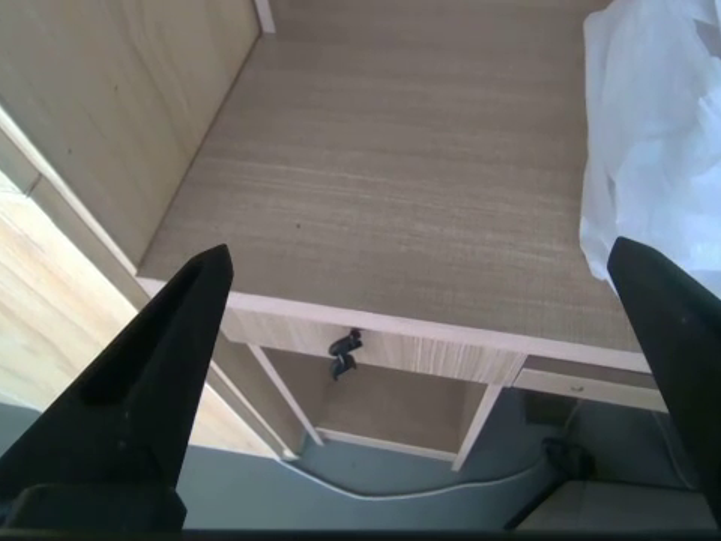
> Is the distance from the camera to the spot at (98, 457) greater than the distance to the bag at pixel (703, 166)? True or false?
False.
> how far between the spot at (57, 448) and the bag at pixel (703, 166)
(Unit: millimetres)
320
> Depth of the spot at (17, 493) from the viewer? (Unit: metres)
0.068
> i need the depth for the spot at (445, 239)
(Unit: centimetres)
40.1
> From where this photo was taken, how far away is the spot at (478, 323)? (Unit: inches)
14.2
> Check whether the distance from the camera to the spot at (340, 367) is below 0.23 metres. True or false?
False.
